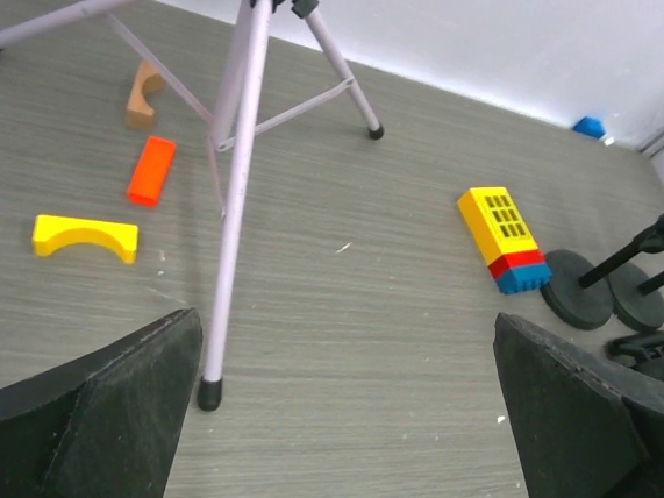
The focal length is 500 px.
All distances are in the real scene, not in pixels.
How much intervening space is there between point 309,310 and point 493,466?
0.765 feet

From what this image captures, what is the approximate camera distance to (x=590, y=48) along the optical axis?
77.7 centimetres

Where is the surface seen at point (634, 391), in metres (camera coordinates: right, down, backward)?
(0.052, 0.024, -0.082)

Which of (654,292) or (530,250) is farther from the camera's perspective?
(654,292)

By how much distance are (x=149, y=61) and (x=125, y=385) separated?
16.63 inches

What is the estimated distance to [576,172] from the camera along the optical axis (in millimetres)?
812

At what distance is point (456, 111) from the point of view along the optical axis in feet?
2.53

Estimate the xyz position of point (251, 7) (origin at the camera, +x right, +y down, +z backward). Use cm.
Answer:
(-5.4, -16.4, -34.7)

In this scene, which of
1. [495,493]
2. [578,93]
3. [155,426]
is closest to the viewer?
[155,426]

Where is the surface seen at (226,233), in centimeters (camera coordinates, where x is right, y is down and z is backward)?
(-7.6, -1.1, -37.0)

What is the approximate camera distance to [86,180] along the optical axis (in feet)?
1.56

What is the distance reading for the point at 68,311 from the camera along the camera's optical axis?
40.6cm

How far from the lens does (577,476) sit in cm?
9.2

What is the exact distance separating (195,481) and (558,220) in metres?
0.60

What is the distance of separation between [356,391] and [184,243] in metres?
0.21

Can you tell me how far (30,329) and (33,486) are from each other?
367mm

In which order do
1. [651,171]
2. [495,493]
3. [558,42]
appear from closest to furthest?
1. [495,493]
2. [558,42]
3. [651,171]

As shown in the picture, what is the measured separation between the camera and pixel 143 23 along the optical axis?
2.016ft

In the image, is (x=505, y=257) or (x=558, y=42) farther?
(x=558, y=42)

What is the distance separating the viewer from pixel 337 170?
605mm

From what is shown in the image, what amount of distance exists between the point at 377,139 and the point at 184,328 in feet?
1.84

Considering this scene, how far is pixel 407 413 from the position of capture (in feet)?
1.54
